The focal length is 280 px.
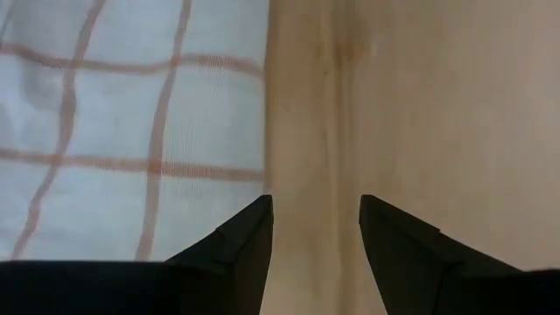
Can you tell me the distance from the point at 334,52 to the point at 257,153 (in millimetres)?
79

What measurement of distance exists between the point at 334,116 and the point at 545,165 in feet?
0.401

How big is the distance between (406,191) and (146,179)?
15.4 centimetres

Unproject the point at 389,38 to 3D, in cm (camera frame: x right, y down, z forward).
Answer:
(6.7, -7.6, 17.5)

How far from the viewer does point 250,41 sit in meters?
0.178

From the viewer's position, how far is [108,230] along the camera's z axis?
16.9cm

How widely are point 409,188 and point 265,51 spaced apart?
4.74 inches

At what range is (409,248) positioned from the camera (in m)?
0.068

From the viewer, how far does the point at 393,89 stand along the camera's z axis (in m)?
0.172

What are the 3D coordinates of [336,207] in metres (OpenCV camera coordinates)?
(0.031, 0.028, 0.165)

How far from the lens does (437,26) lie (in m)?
0.175

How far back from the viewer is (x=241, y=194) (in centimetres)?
16.5

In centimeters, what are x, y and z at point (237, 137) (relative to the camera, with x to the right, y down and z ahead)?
(-2.7, -1.4, 17.0)

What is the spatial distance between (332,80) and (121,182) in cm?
14.3

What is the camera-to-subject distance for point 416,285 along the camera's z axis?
2.57 inches

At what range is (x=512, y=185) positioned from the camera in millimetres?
159

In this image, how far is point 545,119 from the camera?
0.162 m

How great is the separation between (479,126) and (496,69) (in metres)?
0.037
